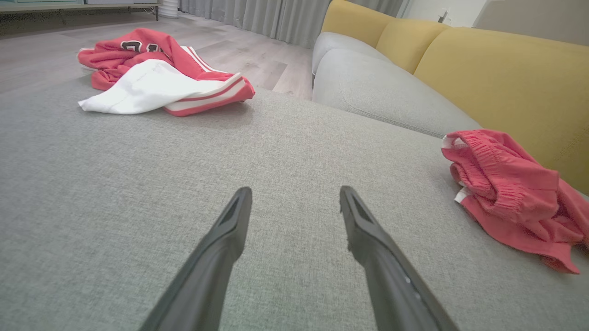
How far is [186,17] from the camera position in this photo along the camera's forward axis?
2.90 m

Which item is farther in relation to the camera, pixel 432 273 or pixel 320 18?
pixel 320 18

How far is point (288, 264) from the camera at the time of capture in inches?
5.96

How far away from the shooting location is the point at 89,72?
28.5cm

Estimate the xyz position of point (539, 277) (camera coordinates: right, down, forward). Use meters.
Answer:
(0.225, 0.094, 0.193)

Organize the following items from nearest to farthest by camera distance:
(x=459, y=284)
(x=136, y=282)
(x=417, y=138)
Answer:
(x=136, y=282), (x=459, y=284), (x=417, y=138)

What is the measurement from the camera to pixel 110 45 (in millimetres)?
283

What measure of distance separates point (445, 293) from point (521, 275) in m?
0.10

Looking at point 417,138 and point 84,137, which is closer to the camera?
point 84,137

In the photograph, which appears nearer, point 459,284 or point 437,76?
point 459,284

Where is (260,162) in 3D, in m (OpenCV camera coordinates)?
(-0.033, -0.012, 0.218)

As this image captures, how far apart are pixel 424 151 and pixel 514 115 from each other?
66.1cm

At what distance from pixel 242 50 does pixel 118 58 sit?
220.1 centimetres

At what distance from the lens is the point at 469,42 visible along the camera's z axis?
3.357 feet

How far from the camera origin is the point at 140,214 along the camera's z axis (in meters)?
0.15

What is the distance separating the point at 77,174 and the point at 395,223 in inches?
10.20

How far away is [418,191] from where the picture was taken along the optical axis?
0.792ft

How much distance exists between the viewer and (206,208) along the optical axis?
16.7 centimetres

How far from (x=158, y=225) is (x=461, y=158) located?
30.2cm

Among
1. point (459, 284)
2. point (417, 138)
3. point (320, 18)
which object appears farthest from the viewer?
point (320, 18)

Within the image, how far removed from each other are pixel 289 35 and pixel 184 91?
11.796 ft

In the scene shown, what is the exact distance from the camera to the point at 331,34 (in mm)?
2172

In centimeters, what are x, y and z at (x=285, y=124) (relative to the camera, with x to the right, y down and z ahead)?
(-1.2, -6.6, 29.1)
